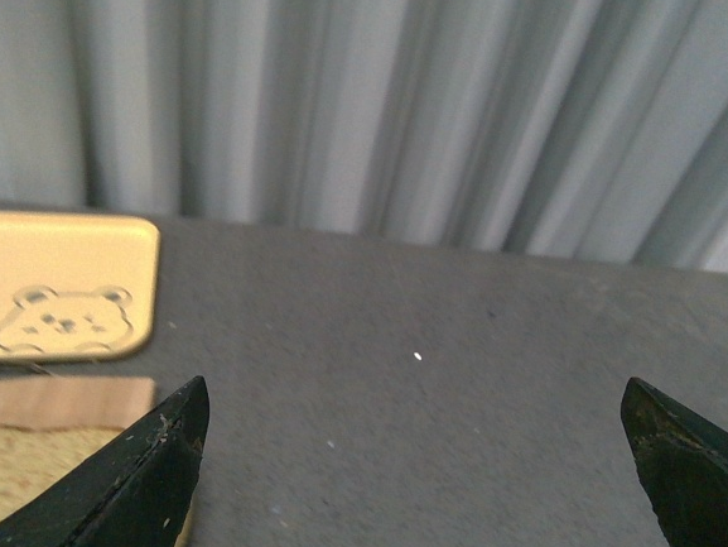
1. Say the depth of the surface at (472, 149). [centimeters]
Maybe 68.7 cm.
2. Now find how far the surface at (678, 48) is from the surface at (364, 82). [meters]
I get 0.402 m.
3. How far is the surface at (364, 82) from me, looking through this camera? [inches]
Roughly 23.8 in.
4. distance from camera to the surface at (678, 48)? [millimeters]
That's 632 mm.
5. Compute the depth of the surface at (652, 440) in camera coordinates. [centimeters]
The depth is 8.9 cm.
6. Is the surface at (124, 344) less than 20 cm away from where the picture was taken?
Nope.
